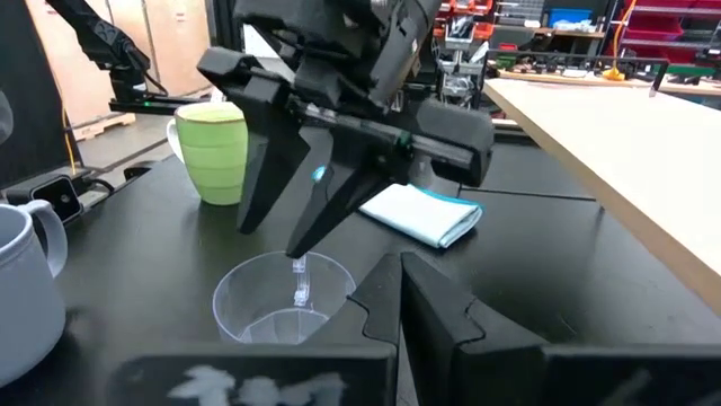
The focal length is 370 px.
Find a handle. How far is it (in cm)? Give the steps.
Location: (38, 208)
Endpoints: (33, 200), (64, 264)
Span in pixels = √((64 − 33)² + (264 − 200)²) = 71 px
Physical span ≈ 5.4 cm
Depth = focal length × physical span ÷ span in pixels = 370 × 5.4 ÷ 71 = 28.1 cm
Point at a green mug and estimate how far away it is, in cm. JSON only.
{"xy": [206, 131], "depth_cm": 38.7}
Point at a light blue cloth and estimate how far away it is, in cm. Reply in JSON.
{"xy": [434, 218], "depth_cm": 41.7}
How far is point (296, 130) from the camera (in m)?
0.25
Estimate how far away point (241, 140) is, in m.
0.41
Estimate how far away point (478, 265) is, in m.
0.36
